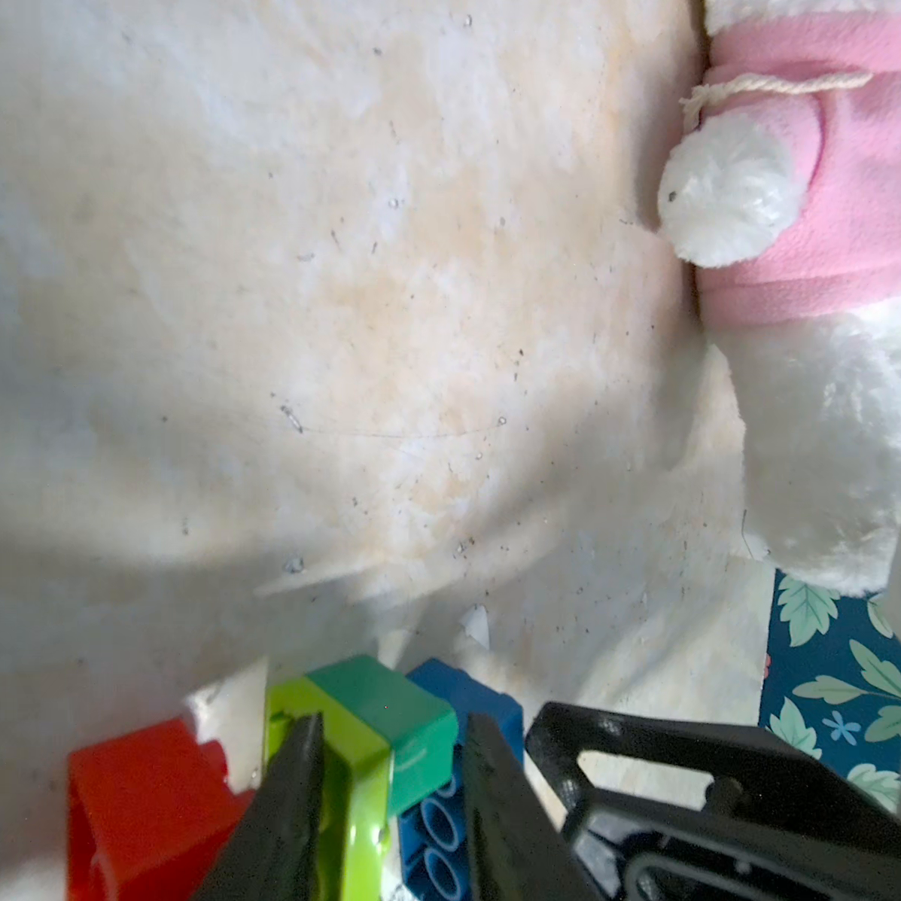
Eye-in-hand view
In the camera view, does sliding the red brick @ 141,795 away from the dark-green brick @ 391,707 mean moving it right or left? Return JSON. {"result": "left"}
Would moving the dark-green brick @ 391,707 a bit to the right, as the camera sees it, bring it sideways closer to the red brick @ 141,795? Return JSON. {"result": "no"}
